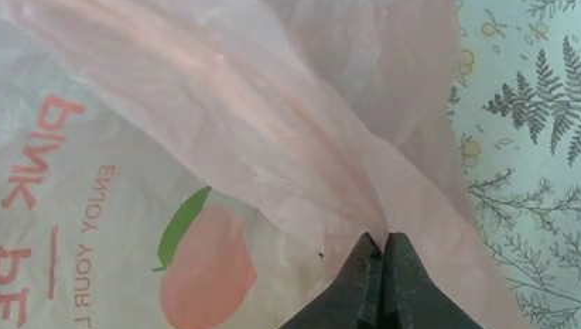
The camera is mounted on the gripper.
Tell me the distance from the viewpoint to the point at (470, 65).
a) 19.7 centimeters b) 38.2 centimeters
b

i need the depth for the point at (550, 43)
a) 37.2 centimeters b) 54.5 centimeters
a

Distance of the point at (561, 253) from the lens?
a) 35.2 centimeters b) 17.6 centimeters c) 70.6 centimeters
a

